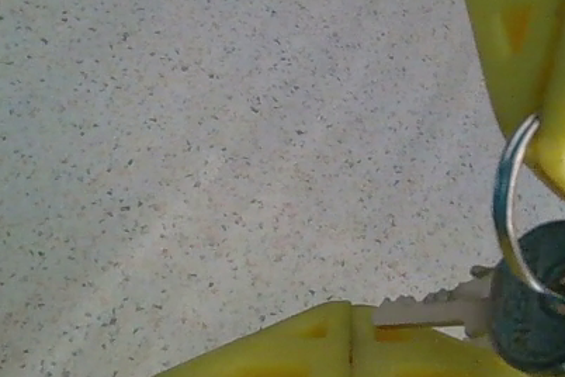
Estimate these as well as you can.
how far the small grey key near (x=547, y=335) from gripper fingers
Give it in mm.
approx. 44 millimetres

